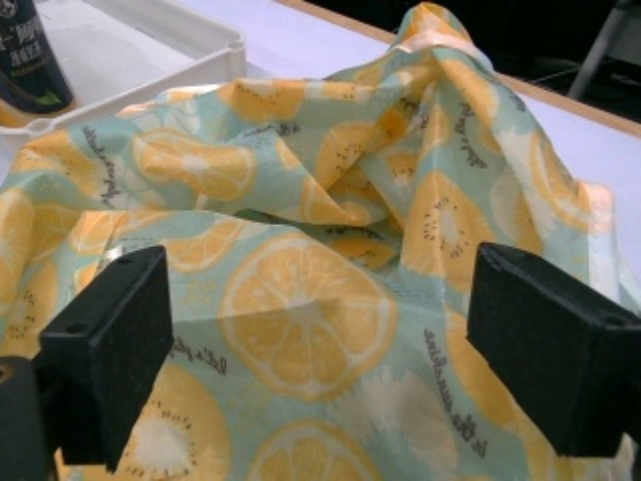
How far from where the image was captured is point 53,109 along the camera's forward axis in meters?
0.269

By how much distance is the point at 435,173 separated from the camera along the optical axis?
16.7cm

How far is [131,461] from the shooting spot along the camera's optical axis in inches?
5.01

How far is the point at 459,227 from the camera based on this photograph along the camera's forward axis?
16.0 cm

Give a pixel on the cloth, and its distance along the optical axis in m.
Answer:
(311, 291), 0.124 m

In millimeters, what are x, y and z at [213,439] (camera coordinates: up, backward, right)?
(-61, -131, -33)

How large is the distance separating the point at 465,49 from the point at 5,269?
19.7cm

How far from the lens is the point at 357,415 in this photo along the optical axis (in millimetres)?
116

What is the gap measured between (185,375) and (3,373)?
80mm

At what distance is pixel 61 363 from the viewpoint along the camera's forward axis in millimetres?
60

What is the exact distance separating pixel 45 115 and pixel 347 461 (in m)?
0.277

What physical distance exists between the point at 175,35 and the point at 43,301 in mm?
346

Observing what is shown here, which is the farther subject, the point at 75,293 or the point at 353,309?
the point at 75,293

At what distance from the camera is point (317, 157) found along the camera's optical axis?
212 mm

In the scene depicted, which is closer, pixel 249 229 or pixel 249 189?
pixel 249 229

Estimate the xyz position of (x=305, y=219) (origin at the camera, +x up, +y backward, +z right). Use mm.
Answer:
(11, -218, -8)

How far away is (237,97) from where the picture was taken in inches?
8.01
